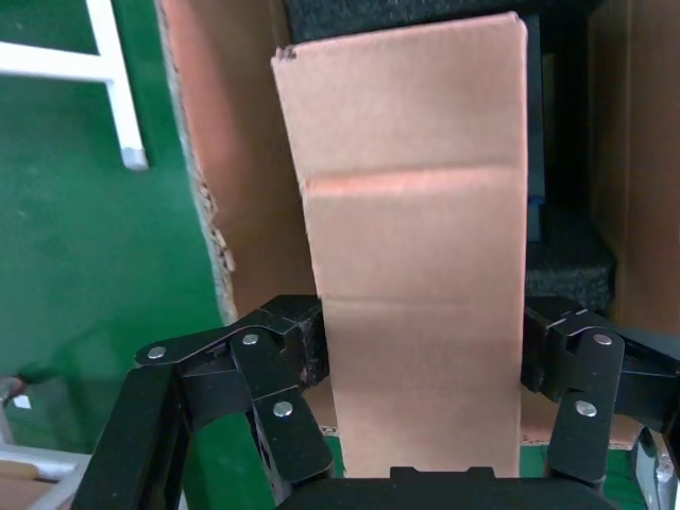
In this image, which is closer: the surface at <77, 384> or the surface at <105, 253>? The surface at <105, 253>
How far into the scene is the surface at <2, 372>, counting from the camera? 1.74 meters
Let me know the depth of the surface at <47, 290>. 1.56 meters
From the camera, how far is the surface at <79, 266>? 1.49 meters
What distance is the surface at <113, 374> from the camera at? 1.64 meters
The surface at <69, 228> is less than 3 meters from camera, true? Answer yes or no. Yes
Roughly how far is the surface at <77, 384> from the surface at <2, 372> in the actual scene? 0.28 meters
